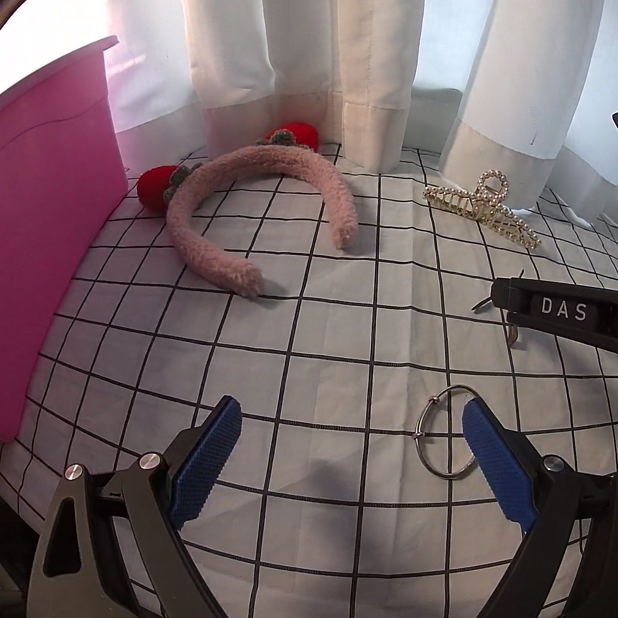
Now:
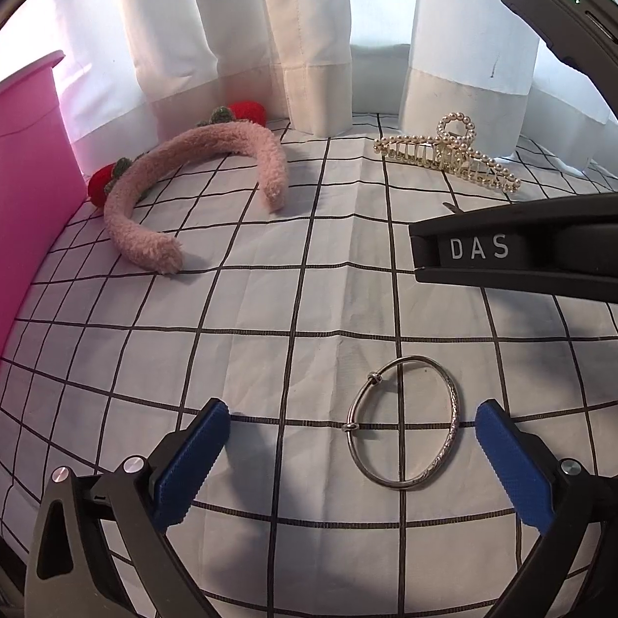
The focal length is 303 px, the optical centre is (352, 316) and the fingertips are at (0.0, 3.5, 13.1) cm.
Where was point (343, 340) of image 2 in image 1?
[411, 370]
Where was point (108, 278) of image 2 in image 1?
[176, 290]
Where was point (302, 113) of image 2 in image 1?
[357, 147]
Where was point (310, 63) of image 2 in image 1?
[374, 104]
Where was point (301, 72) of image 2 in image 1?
[363, 110]
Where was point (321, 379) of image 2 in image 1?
[396, 399]
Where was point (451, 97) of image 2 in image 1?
[493, 156]
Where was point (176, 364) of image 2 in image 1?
[269, 382]
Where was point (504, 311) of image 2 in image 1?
[521, 351]
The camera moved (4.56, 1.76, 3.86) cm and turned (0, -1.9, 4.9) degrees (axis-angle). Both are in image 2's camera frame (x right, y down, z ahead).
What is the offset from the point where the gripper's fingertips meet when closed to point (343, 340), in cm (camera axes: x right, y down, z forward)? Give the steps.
Same point in image 1: (411, 370)
Lens distortion: small
Corrected for the turn = (411, 370) rotated by (0, 1.9, -4.9) degrees = (426, 365)
Disparity in x = 426 - 343 = 83 px
Pixels from centre = 426 - 352 = 74 px
Depth = (focal length * move right - pixels from centre * move ahead) / disparity = (303 * 4.56 - 74 * 3.86) / 83 = (1381.68 - 285.64) / 83 = 1096.04 / 83 = 13.2 cm
Right of the camera = (x - centre x) * depth / focal length = (343 - 352) * 13.2 / 303 = -0.4 cm
Down from the camera = (y - centre y) * depth / focal length = (340 - 316) * 13.2 / 303 = 1.0 cm
From the fingertips = (right, down, depth) - fingertips = (-0.4, 1.0, 13.2) - (0.0, 3.5, 13.1) = (-0.4, -2.5, 0.1) cm
If I closed now, would that point be between the fingertips? no
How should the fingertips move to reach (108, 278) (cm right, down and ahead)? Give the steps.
Same point in image 1: (176, 290)
Lens distortion: too large to triangulate
Depth ~ 15.6 cm
Right of the camera ~ -16.7 cm
Down from the camera ~ -2.6 cm
From the fingertips = (right, down, depth) - fingertips = (-16.7, -2.6, 15.6) - (0.0, 3.5, 13.1) = (-16.7, -6.1, 2.5) cm
If I closed now, would that point be between the fingertips? no
